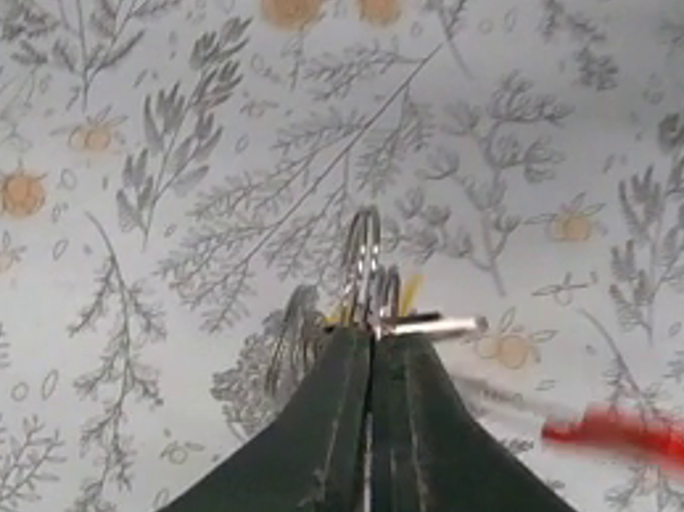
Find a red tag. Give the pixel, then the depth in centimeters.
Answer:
[627, 434], 37.8 centimeters

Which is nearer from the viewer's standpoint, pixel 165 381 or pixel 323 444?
pixel 323 444

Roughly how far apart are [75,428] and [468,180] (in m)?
0.182

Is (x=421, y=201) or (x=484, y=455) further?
(x=421, y=201)

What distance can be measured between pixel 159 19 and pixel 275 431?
385 millimetres

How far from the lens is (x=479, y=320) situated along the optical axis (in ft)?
1.291

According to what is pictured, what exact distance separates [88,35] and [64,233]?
9.6 cm

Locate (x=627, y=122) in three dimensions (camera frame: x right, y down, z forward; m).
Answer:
(0.120, -0.056, 0.426)

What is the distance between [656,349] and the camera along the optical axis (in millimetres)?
389

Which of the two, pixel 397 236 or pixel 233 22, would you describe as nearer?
pixel 397 236

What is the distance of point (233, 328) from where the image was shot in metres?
0.403

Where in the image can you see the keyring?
(371,265)

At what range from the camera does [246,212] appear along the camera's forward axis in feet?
1.383

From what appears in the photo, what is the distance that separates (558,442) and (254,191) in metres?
0.157

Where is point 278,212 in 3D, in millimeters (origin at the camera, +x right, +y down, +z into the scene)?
(-25, -18, 421)

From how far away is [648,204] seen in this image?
1.350 feet

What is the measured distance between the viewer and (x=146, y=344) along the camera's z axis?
15.87 inches

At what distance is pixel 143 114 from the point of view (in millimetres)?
442

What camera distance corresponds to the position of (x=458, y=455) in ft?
0.312
